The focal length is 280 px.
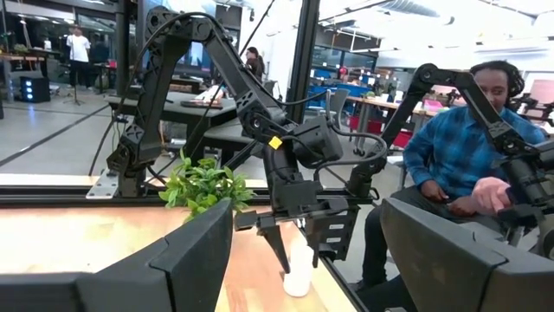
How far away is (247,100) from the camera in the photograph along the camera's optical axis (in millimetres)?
445

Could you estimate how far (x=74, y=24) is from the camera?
4.48m

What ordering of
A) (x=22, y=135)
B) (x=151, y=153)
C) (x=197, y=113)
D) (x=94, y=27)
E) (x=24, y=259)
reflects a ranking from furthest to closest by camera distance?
(x=94, y=27)
(x=22, y=135)
(x=197, y=113)
(x=151, y=153)
(x=24, y=259)

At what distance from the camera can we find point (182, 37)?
19.59 inches

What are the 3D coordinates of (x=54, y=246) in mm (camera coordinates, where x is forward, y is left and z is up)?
(461, 375, -146)

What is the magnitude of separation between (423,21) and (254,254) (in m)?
5.61

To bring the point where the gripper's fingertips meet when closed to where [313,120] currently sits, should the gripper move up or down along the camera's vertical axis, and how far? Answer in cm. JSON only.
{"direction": "up", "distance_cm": 7.9}

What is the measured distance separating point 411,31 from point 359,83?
1272mm

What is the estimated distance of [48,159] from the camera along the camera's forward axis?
289.2cm

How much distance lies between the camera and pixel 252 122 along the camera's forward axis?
1.453 feet

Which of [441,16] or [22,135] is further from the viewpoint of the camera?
[441,16]

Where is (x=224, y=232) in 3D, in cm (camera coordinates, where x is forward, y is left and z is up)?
(9.2, 1.8, -2.4)

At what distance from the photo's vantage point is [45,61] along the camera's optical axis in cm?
458.3

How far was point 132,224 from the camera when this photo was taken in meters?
0.56

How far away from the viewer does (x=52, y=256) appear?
1.440 ft

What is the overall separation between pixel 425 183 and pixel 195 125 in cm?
101.2

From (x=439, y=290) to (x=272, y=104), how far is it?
41.1 cm

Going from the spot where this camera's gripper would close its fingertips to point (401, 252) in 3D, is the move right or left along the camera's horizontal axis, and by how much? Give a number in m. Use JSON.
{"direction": "right", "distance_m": 0.030}

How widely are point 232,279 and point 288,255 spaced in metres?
0.13

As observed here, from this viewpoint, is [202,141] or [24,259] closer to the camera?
[24,259]

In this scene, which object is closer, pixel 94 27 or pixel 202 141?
pixel 202 141

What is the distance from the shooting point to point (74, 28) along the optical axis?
14.726 feet

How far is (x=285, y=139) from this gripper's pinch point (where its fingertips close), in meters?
0.32

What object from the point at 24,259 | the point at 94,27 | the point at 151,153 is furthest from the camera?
the point at 94,27

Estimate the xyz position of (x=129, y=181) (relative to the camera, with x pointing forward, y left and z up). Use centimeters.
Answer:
(61.8, 33.2, -5.0)

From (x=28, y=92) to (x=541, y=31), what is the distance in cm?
834.0

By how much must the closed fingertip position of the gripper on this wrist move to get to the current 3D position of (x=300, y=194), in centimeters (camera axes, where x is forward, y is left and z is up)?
(28.5, -2.0, -3.1)
